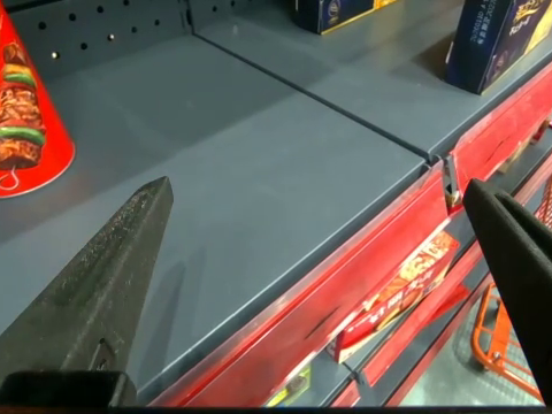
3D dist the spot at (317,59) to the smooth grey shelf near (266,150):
13.3 cm
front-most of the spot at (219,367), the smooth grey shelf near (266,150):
The spot at (219,367)
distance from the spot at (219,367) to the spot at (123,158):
15.0 cm
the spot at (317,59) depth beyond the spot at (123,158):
8.8 cm
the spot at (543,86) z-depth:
31.2 cm
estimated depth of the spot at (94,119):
27.3 cm
